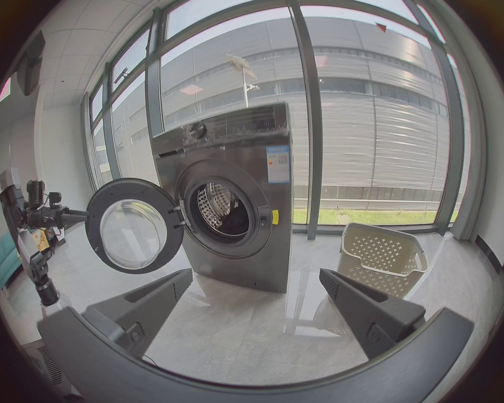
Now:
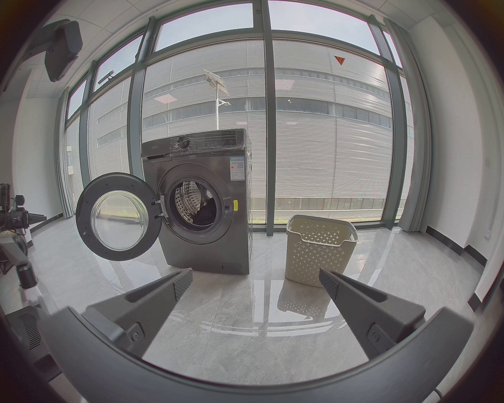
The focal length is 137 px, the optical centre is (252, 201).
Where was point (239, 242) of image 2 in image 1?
[278, 260]
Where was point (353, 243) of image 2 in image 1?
[422, 272]
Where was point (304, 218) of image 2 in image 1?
[358, 228]
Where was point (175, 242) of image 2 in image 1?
[201, 252]
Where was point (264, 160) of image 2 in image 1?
[307, 149]
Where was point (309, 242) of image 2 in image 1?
[369, 269]
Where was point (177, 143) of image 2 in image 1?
[190, 133]
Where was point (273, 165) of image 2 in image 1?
[319, 155]
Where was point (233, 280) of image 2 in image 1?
[266, 298]
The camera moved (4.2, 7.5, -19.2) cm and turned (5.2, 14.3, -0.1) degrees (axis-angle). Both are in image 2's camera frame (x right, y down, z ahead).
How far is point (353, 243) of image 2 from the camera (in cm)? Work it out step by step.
Same point in image 1: (422, 272)
Lens distortion: too large to triangulate
Estimated depth ≈ 52.7 cm
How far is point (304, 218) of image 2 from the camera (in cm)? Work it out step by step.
Same point in image 1: (358, 228)
Lens distortion: too large to triangulate
Estimated depth ≈ 84.0 cm
